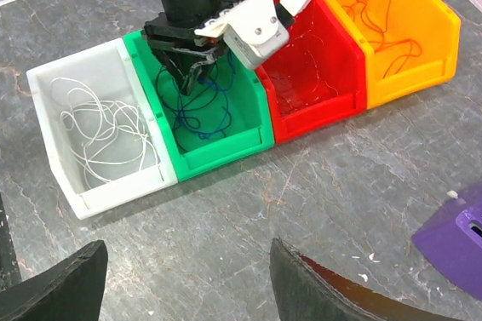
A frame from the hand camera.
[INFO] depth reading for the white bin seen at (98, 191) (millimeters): 407
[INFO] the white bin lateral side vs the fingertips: left
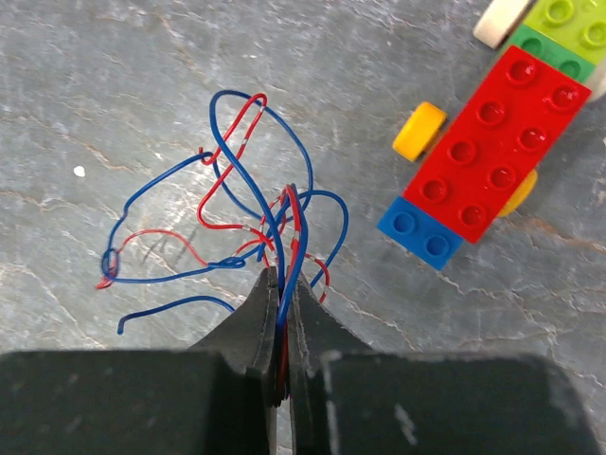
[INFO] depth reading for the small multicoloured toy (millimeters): 152
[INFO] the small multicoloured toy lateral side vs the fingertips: right
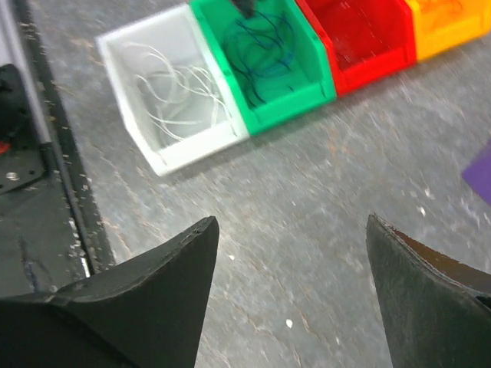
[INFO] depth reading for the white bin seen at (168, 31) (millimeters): 420
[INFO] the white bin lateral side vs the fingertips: left
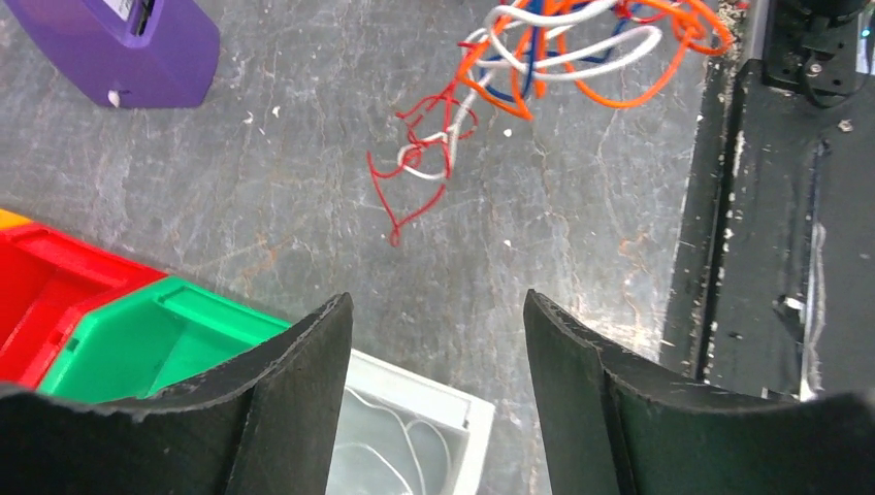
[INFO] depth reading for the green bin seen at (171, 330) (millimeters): 314
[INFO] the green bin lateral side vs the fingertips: left
